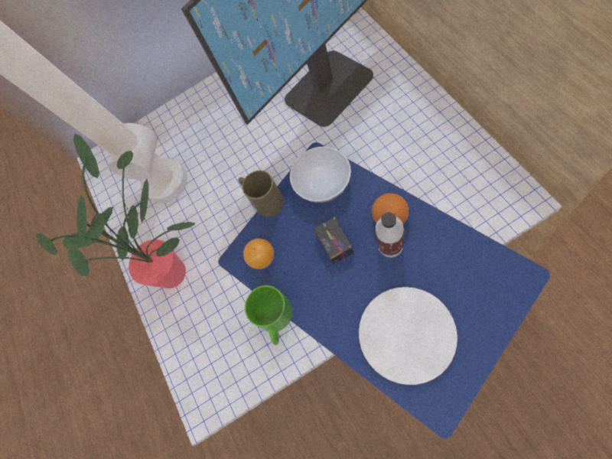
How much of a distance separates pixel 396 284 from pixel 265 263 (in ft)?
1.002

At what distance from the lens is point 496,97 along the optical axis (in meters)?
1.017

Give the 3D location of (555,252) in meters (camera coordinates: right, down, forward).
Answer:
(0.917, 0.083, 1.591)

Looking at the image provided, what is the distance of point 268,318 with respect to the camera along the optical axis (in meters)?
1.001

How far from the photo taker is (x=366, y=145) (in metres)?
1.122

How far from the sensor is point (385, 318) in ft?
3.108

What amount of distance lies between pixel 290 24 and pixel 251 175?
346 mm

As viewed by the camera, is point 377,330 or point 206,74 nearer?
point 377,330

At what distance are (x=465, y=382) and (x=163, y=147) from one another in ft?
3.270

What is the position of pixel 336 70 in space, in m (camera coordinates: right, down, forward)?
(0.085, -0.448, 1.220)

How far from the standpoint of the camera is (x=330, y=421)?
153.5cm

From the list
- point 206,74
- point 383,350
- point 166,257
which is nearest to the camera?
point 383,350

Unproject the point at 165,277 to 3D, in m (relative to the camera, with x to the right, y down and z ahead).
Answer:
(-0.323, 0.110, 0.993)

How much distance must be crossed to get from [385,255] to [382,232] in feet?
0.410

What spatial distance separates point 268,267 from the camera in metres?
1.052

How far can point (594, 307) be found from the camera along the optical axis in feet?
4.914

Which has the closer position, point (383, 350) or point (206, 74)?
point (383, 350)

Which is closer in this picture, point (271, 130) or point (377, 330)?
point (377, 330)

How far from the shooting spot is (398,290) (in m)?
0.954

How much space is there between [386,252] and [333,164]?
275 millimetres

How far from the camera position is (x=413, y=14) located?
3.716 feet

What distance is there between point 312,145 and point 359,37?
0.380 meters

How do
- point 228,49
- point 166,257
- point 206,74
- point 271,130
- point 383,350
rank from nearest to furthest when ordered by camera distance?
point 228,49
point 383,350
point 166,257
point 271,130
point 206,74
